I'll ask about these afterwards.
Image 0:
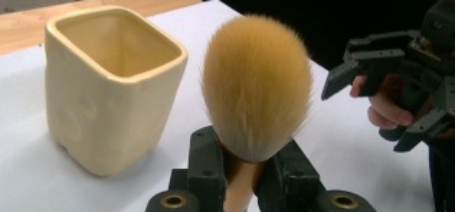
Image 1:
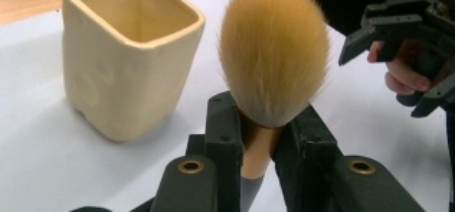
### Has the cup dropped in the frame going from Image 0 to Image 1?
no

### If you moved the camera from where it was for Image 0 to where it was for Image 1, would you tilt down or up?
down

